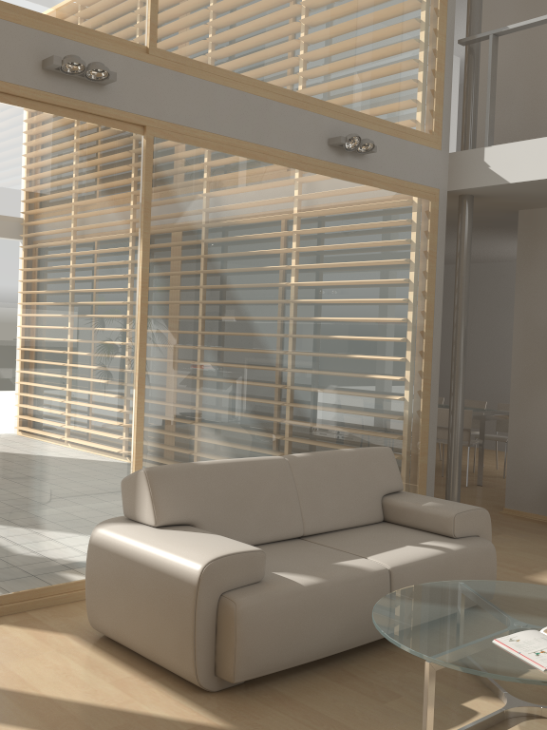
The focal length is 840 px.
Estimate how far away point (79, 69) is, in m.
4.340
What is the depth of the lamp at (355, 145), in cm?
580.9
